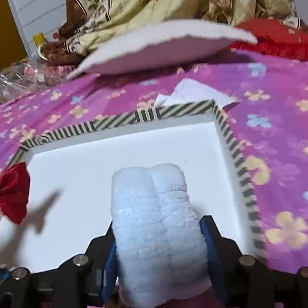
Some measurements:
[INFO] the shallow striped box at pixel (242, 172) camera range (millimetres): 175
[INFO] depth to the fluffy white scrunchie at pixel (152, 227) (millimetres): 91
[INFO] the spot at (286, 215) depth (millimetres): 152
